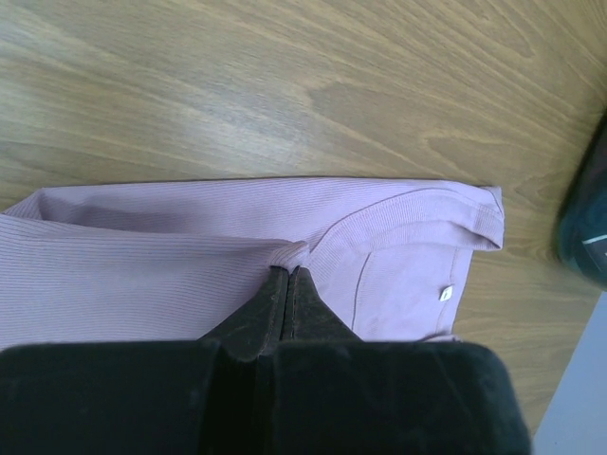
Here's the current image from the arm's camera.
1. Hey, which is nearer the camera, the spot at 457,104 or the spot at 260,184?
The spot at 260,184.
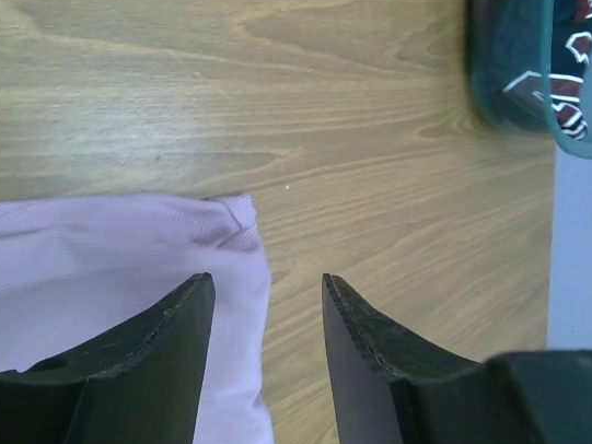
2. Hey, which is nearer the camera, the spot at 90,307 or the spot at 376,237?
The spot at 90,307.
